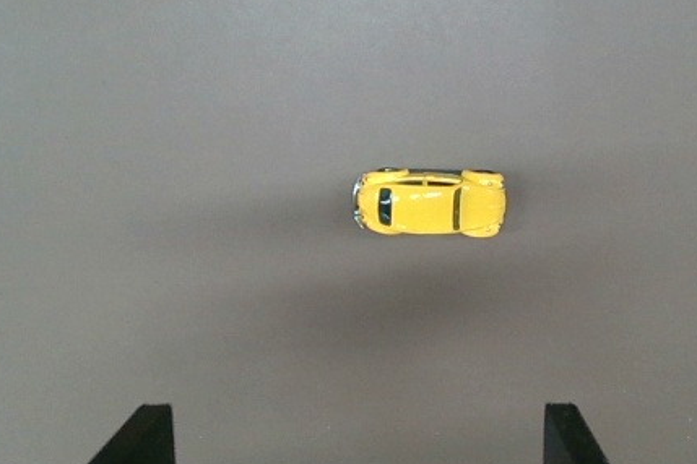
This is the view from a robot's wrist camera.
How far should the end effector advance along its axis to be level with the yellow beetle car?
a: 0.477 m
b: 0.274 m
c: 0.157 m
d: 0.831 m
b
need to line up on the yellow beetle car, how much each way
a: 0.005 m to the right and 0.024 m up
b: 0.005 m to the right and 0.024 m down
a
